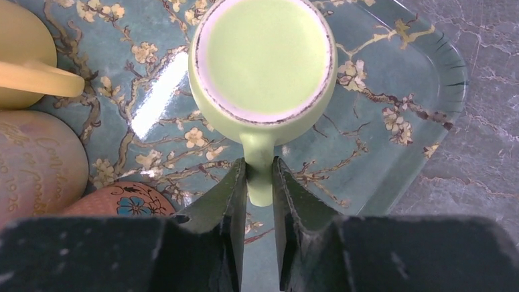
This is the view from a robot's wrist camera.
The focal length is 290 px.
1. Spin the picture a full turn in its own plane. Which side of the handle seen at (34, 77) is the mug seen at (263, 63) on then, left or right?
right
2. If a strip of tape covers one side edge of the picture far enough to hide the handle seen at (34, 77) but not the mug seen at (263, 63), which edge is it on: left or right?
left
